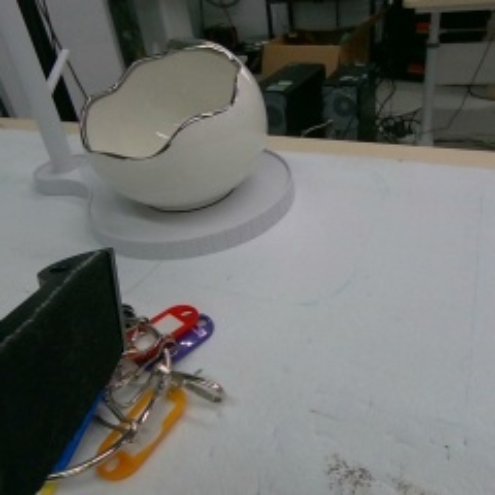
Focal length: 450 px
Prompt: Estimate the white egg-shaped bowl's real width, not how big it looks in the image. Give it in m. A rough figure will do.
Response: Around 0.12 m.

